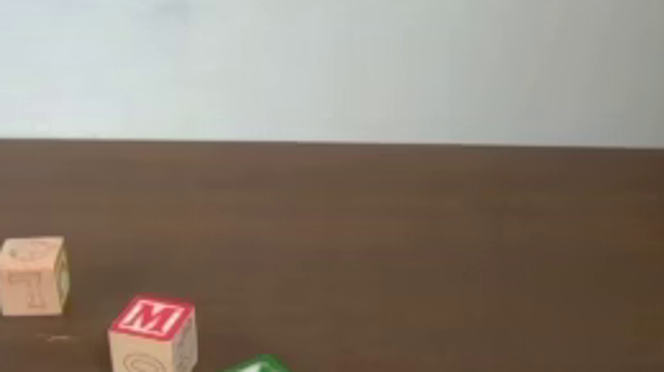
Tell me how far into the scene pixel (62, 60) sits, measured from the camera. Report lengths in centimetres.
It's 59.5 centimetres away.
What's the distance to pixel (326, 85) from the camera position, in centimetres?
60.9 centimetres, roughly.
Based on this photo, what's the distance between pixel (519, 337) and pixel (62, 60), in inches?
Estimated: 14.8 inches.
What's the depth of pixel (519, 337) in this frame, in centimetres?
I'd say 41.5 centimetres.
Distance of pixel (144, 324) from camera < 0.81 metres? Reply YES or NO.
YES
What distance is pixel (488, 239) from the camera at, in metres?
Roughly 0.501 metres from the viewpoint.
